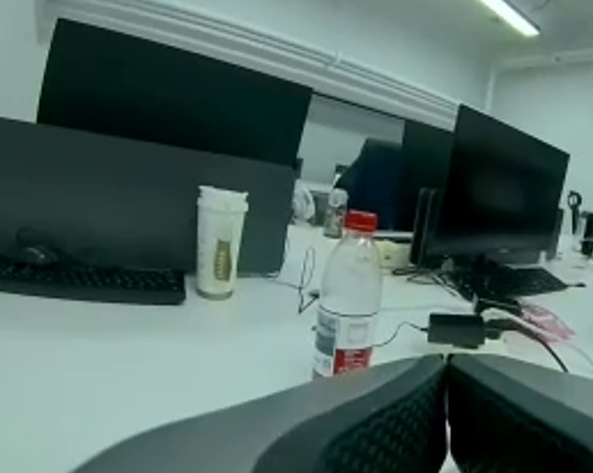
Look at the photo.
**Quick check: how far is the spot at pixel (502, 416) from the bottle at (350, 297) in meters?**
0.28 m or so.

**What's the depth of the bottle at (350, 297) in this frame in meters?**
Somewhere near 0.35 m.

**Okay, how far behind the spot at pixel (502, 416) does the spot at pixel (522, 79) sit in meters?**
Around 3.44 m deeper.

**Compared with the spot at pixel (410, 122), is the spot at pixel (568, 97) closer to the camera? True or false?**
False.

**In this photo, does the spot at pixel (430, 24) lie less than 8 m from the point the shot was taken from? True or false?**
True.

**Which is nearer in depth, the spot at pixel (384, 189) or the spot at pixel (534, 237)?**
The spot at pixel (534, 237) is closest.

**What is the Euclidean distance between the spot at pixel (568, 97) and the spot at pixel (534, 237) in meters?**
Roughly 3.47 m in a straight line.

